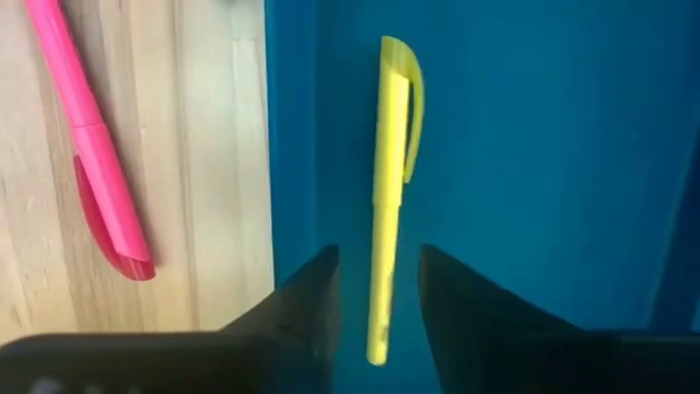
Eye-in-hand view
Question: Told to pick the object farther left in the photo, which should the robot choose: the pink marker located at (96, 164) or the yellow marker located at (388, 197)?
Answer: the pink marker

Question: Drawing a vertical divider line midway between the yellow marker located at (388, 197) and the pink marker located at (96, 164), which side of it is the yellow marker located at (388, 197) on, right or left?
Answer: right

